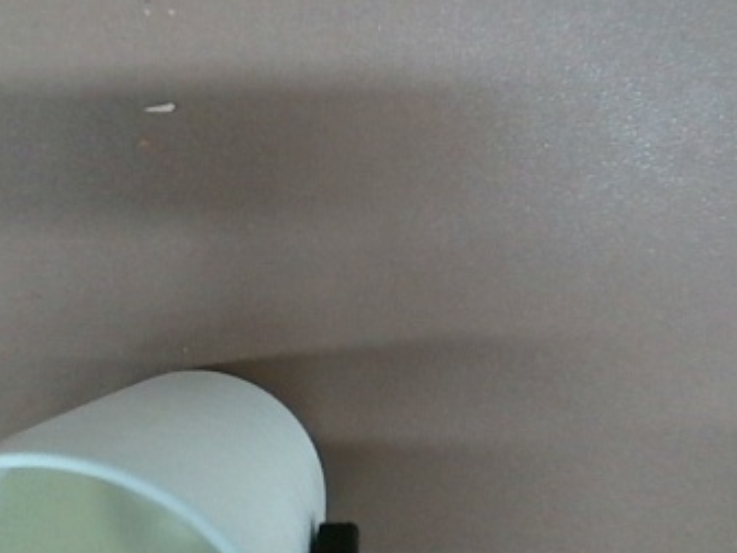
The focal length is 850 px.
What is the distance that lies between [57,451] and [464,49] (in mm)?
113

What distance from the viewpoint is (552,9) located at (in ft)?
0.58

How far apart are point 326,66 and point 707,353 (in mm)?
105

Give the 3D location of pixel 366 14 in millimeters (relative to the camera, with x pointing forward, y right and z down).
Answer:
(180, 0, -56)

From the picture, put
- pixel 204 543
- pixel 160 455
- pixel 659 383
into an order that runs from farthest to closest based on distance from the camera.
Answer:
pixel 204 543 > pixel 659 383 > pixel 160 455

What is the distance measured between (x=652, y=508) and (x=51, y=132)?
161mm

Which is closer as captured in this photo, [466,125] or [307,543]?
[307,543]

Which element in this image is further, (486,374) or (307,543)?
(486,374)

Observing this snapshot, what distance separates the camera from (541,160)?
183 mm

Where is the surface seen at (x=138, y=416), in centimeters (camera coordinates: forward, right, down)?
(16.3, -4.4, 2.7)

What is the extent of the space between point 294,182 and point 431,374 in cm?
5.3

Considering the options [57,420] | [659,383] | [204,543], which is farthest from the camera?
[204,543]

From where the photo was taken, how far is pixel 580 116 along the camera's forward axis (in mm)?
181

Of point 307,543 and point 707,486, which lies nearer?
point 307,543

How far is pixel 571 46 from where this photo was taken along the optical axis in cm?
17.9

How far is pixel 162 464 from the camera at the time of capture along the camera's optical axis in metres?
0.14

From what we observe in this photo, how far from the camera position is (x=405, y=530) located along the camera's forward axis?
0.20 meters

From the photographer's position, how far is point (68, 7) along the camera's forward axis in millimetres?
183

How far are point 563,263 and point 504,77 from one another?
0.04 meters

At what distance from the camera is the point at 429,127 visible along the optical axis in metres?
0.18

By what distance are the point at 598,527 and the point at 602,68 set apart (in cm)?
10.4

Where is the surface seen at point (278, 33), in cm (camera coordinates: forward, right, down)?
(18.2, -1.9, -5.2)

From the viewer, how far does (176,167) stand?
0.19 metres
